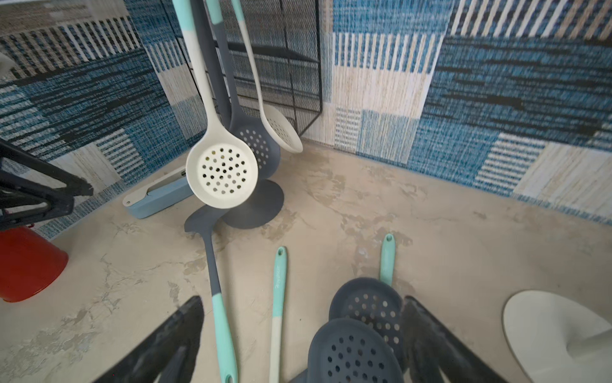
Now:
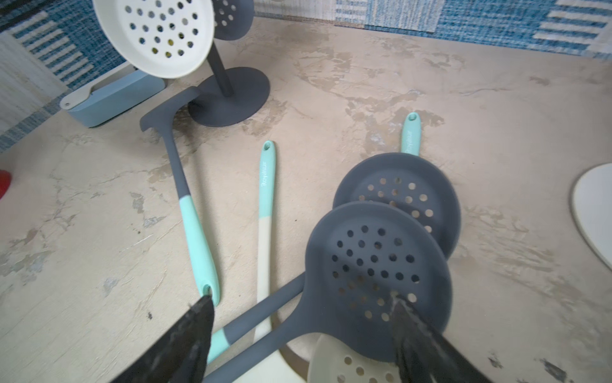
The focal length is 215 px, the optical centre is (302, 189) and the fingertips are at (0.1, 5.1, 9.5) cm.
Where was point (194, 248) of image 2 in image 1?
[221, 341]
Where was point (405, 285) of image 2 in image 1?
out of view
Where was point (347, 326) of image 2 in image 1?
out of view
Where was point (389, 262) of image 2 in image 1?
[367, 367]
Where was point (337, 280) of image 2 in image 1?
[331, 378]
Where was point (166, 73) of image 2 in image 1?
[220, 204]
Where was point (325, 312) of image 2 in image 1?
out of view
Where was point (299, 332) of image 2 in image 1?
out of view
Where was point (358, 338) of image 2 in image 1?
out of view
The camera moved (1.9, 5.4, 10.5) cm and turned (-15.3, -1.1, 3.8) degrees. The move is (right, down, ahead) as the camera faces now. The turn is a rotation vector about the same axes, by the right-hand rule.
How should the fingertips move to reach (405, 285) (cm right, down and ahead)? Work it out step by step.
Same point in image 1: out of view, so can't triangulate
Depth by eye: about 15.3 cm
Right of the camera: about 7.3 cm
Down from the camera: about 6.4 cm
From the fingertips = (right, down, depth) - fingertips = (7.3, 6.4, 15.3) - (0.1, 5.1, 9.5) = (7.2, 1.3, 5.8) cm
Between the fingers? no
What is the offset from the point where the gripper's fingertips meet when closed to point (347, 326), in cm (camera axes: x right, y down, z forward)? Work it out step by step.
Same point in image 1: out of view, so can't triangulate
Depth by eye: about 16.7 cm
Right of the camera: about 3.5 cm
Down from the camera: about 9.9 cm
From the fingertips = (right, down, depth) - fingertips = (3.5, 9.9, 16.7) - (0.1, 5.1, 9.5) = (3.4, 4.8, 7.2) cm
Between the fingers? no
